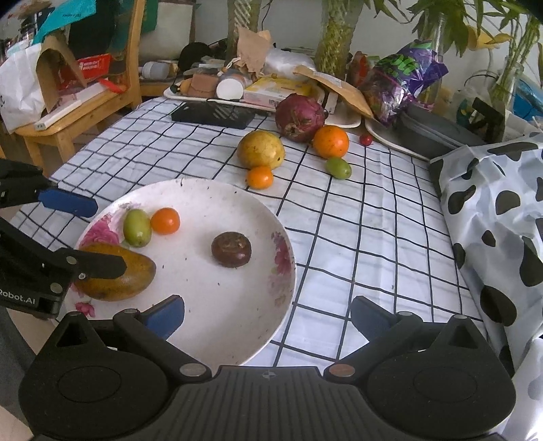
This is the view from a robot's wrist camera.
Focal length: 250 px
Question: How far back from the lens is the purple-red fruit at <299, 117>? Round it. Tell me briefly.
Answer: About 0.34 metres from the camera.

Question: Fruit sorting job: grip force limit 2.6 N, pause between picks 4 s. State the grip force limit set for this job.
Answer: The grip force limit is 2.6 N.

Question: What is the Euclidean distance between the white flowered plate at <237, 319> and the black tray at <212, 115>? Round it. Tell me briefly.
Answer: About 0.36 metres, straight-line.

Question: What is the distance between the camera and the dark wrinkled fruit at <231, 249>? Round it. Tell me briefly.
Answer: Approximately 0.21 metres.

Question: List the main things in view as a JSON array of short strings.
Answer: ["white plate", "dark round fruit", "small orange fruits", "small green fruits", "yellow-brown fruits", "large purple-red fruit", "larger orange fruit", "checked tablecloth", "spotted cloth", "purple bag", "wooden chair", "glass vases", "black gripper parts"]

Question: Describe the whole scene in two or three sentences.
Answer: A table covered with a white cloth with a dark grid pattern holds a large white plate with several fruits on it, and more fruits lie on the cloth beyond it. Black gripper parts show along the bottom and left edges of the view. Behind are a wooden chair, glass vases with green stems, and a clutter of bags and packaging, with a black-and-white spotted cloth on the right.

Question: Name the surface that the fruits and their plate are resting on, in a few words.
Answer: A table with a checked cloth

